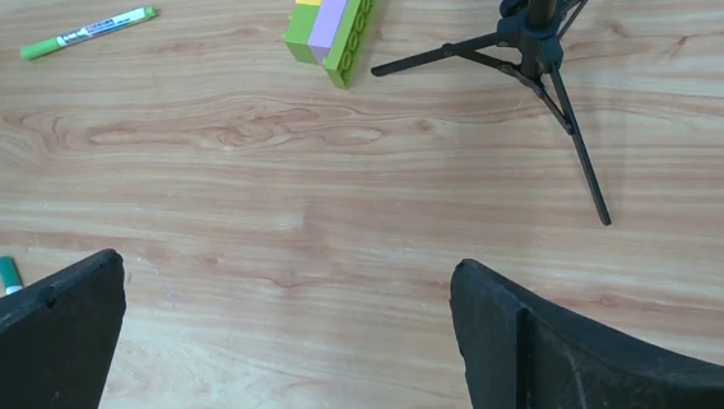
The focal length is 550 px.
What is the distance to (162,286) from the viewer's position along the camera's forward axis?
0.40 metres

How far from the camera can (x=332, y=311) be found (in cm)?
37.2

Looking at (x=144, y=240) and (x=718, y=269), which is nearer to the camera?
(x=718, y=269)

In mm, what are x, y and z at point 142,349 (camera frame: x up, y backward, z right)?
(-108, -392, -164)

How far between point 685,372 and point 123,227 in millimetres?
421

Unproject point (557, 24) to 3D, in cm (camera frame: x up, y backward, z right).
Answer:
(10.0, -31.5, 10.8)

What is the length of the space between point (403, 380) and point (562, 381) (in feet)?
0.91

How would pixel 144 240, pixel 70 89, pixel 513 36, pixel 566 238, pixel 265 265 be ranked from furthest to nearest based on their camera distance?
pixel 70 89 > pixel 144 240 > pixel 265 265 > pixel 566 238 > pixel 513 36

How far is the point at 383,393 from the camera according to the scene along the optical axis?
351 millimetres

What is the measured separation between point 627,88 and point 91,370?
0.36 metres

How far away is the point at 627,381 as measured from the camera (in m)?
0.07

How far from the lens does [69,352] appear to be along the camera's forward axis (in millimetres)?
109

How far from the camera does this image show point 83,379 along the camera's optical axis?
0.379 feet

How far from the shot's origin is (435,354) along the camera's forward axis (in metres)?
0.35

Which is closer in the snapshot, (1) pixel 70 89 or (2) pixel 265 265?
(2) pixel 265 265

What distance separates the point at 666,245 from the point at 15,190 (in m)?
0.50

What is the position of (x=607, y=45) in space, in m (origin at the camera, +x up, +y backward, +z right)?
(0.107, -0.381, 0.163)

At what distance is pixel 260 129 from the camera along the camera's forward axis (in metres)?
0.42

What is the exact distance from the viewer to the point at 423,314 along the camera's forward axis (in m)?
0.36

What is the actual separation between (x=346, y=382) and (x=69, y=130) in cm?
32.4

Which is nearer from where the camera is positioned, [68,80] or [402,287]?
[402,287]

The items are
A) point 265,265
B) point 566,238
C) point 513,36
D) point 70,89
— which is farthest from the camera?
point 70,89

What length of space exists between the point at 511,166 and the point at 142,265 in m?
0.28
